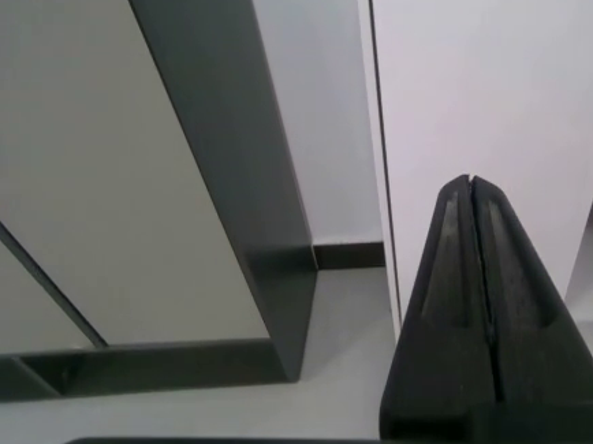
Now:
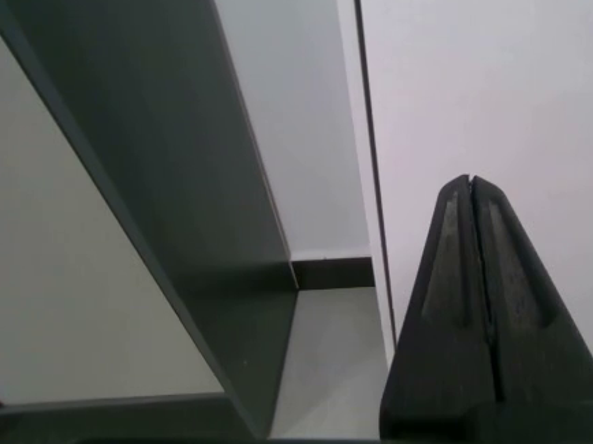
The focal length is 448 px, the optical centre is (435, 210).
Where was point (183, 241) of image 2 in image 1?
[248, 221]
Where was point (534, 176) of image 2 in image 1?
[494, 175]
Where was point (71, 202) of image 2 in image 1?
[186, 192]
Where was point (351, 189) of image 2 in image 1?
[363, 186]
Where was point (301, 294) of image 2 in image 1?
[320, 273]
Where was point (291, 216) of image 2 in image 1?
[314, 208]
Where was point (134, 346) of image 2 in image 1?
[210, 299]
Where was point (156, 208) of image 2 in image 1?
[234, 197]
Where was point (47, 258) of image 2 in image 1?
[162, 231]
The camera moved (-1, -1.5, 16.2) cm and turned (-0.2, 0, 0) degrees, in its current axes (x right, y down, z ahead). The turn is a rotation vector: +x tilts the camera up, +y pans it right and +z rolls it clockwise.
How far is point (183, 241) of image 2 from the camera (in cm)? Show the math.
Same point in image 1: (248, 221)
Lens distortion: small
Corrected for the turn = (248, 221) rotated by (0.2, 0, 0) degrees = (248, 219)
Disparity in x = 248 - 183 = 65 px
Pixels from centre = 248 - 435 = -187 px
Depth = (focal length * move right - pixels from centre * move ahead) / disparity = (448 * (-1) - (-187) * 16.2) / 65 = (-448 - (-3029.4)) / 65 = 2581.4 / 65 = 39.7 cm
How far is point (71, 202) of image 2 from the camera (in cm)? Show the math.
Same point in image 1: (186, 192)
Lens distortion: small
Corrected for the turn = (186, 192) rotated by (0.2, 0, 0) degrees = (186, 190)
Disparity in x = 186 - 71 = 115 px
Pixels from centre = 186 - 435 = -249 px
Depth = (focal length * move right - pixels from centre * move ahead) / disparity = (448 * (-1) - (-249) * 16.2) / 115 = (-448 - (-4033.8)) / 115 = 3585.8 / 115 = 31.2 cm
